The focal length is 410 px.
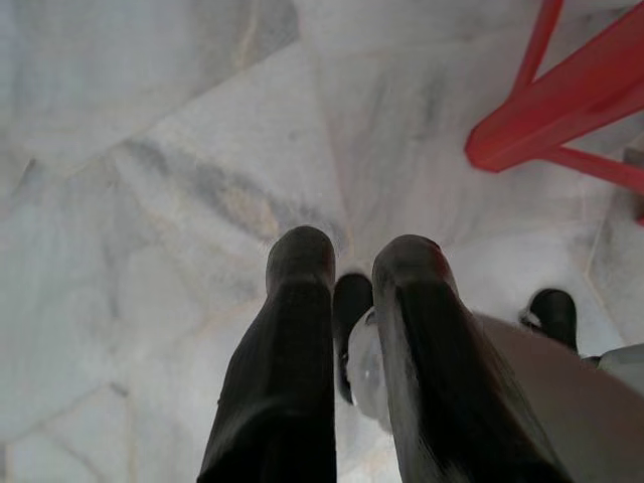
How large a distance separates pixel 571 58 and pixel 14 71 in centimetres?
78.4

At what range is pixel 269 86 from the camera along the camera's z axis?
63.3 cm

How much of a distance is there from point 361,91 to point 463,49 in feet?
0.558

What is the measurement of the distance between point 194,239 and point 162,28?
1.112 feet

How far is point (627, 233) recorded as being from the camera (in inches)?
24.61

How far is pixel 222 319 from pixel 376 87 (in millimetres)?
434

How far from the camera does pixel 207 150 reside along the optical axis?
63.4 cm

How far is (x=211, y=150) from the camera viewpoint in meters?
0.634

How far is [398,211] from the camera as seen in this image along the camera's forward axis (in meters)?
0.628

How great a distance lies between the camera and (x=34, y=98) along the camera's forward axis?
64.1 centimetres

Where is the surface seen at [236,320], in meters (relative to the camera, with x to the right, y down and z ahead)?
(-0.138, 0.125, 0.631)

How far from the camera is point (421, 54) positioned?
24.77 inches

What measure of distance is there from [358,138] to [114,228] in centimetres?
40.9

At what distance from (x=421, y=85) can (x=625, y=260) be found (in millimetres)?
417

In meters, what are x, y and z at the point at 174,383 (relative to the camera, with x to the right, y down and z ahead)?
(-0.237, 0.225, 0.634)

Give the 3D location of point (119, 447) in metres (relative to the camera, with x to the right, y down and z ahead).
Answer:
(-0.326, 0.327, 0.636)

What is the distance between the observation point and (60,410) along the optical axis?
0.638 metres

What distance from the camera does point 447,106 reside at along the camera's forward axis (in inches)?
24.70
